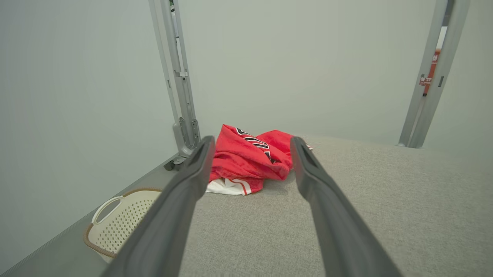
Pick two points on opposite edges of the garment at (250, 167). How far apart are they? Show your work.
Real size: about 10.7 cm
Edges: (248, 194), (254, 136)
Size in pixels = sqrt((254 - 248)^2 + (194 - 136)^2) = 58 px
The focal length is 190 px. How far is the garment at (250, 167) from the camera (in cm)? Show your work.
Depth = focal length * real size / size in pixels = 190 * 10.7 / 58 = 35.1 cm
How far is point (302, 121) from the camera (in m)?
0.830
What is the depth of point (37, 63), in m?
0.494
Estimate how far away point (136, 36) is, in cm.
73.4
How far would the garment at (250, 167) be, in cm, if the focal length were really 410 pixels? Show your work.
Depth = focal length * real size / size in pixels = 410 * 10.7 / 58 = 75.6 cm
